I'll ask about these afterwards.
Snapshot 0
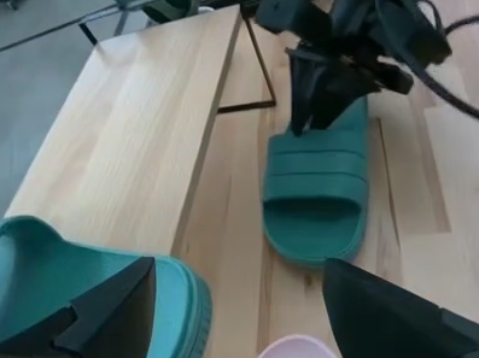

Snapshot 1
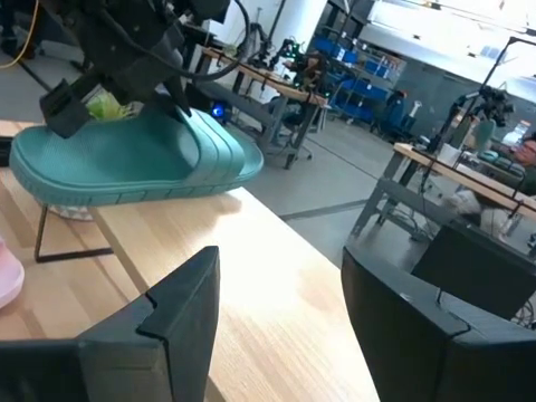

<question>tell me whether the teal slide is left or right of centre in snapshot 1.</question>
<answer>left</answer>
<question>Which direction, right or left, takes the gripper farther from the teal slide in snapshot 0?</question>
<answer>left</answer>
